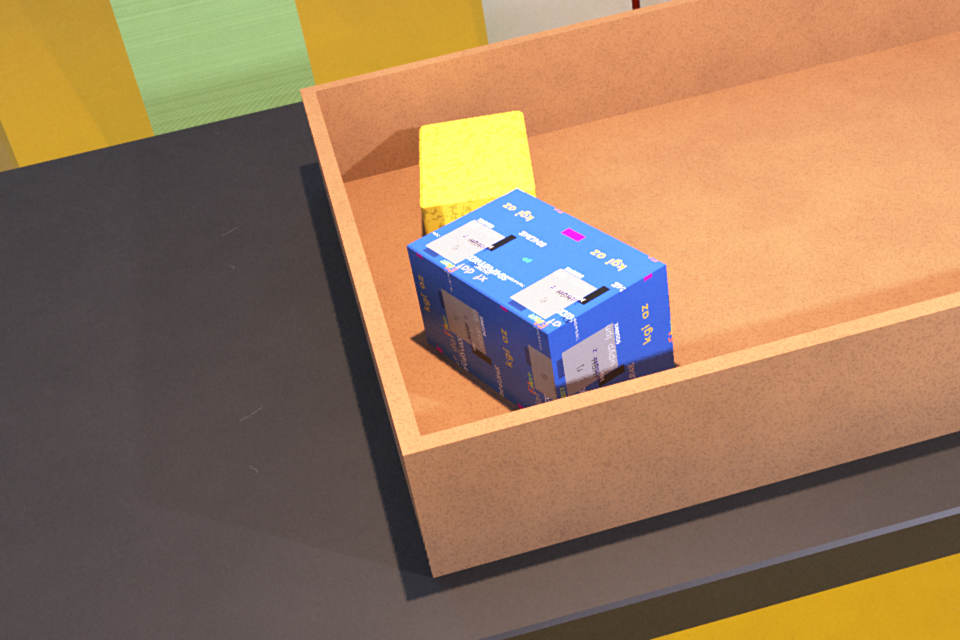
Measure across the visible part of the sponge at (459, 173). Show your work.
Physical size ≈ 7.0 cm
Opposite edges: (420, 180), (530, 163)
Size in the image = √((530 − 420)² + (180 − 163)²) = 111 px
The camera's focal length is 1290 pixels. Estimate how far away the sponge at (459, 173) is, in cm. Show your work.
Distance from the camera = focal length × physical size ÷ size in the image = 1290 × 7.0 ÷ 111 = 81.4 cm
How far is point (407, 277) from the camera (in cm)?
79.8
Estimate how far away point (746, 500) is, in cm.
60.3
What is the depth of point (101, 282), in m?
0.856
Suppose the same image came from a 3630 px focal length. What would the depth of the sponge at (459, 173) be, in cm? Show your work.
Distance from the camera = focal length × physical size ÷ size in the image = 3630 × 7.0 ÷ 111 = 228.9 cm
